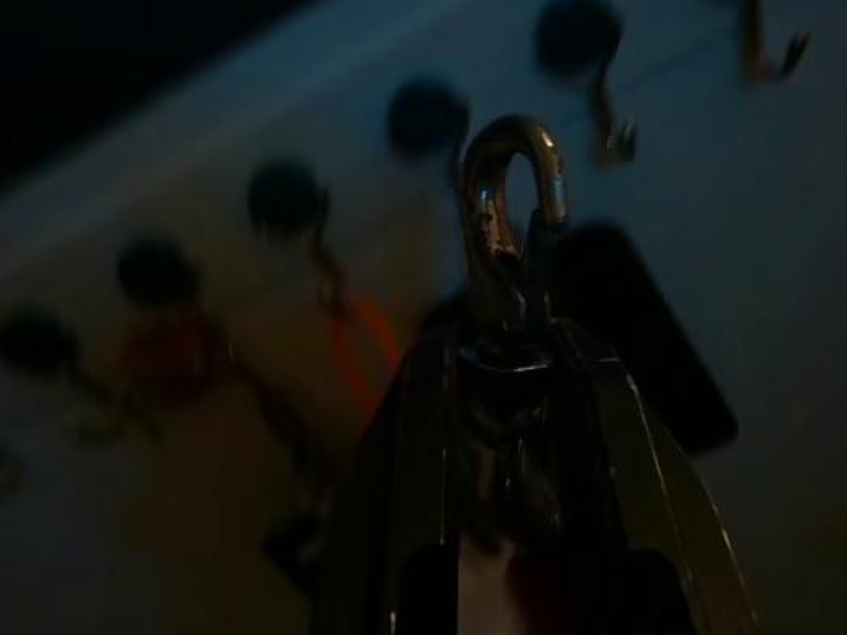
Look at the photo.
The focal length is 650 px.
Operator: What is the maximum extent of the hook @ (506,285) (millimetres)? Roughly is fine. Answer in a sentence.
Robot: That's around 34 mm.
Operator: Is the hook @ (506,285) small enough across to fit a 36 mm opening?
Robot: Yep
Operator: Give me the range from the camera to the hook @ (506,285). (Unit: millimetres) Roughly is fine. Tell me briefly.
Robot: 102 mm, roughly.
